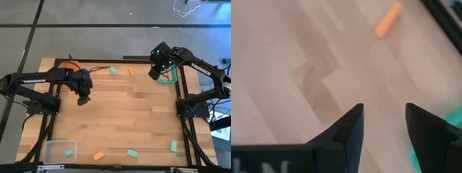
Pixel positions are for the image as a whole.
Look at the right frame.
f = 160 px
Along the gripper's forward direction, how far do the fingertips have left to the orange block at pixel [388, 19]? -> 19.5 cm
What lateral offset separates the orange block at pixel [388, 19] from the gripper's fingertips? -> right by 2.2 cm
In the wrist image, what vertical offset does the orange block at pixel [388, 19] have from the end effector's pointing axis? -> up by 6.8 cm
